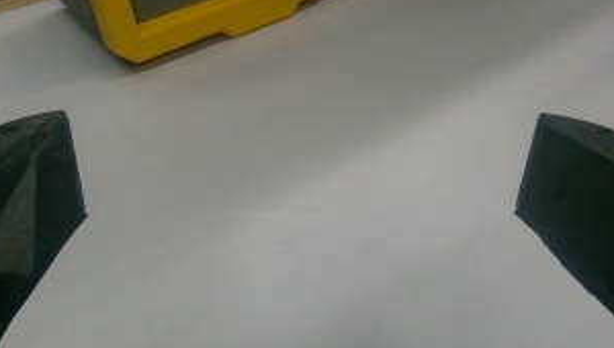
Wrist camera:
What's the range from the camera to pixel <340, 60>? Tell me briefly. Maybe 26.7 cm.
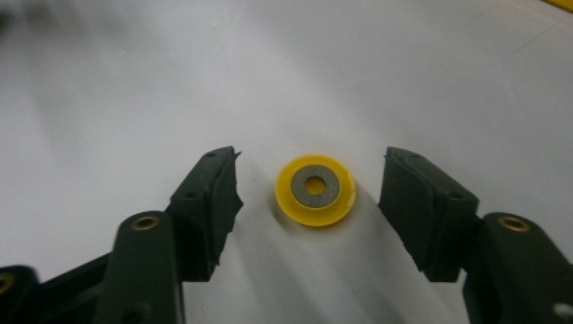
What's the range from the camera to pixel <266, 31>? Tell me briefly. Maybe 16.9 cm.
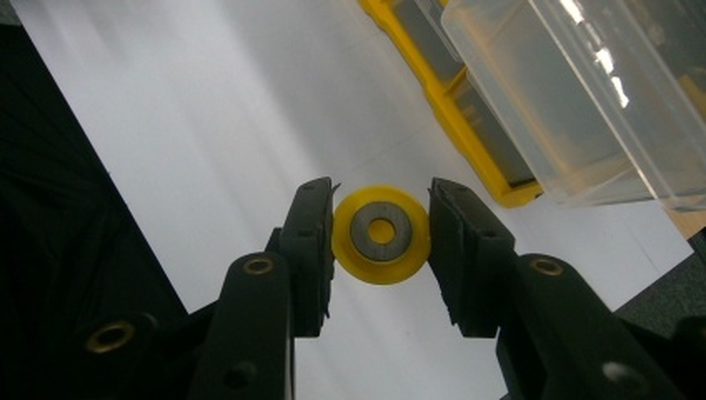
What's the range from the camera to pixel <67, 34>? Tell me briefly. Maybe 37.3 cm.
